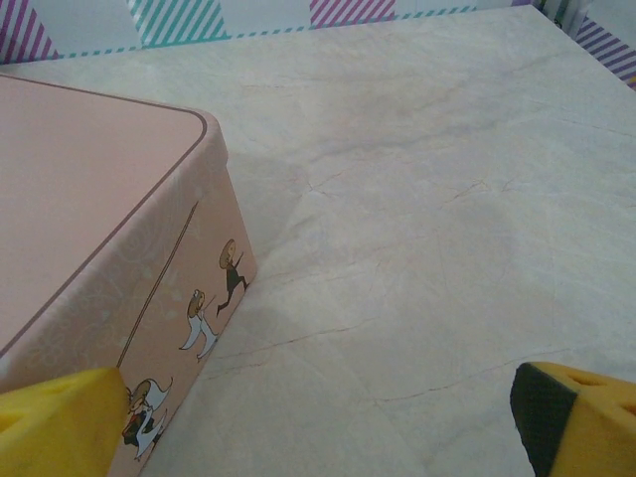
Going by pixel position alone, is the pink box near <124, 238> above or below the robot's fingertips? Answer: above
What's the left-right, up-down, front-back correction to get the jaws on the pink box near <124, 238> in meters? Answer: left by 0.052, up by 0.027, forward by 0.025
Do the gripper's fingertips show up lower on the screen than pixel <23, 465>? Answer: no
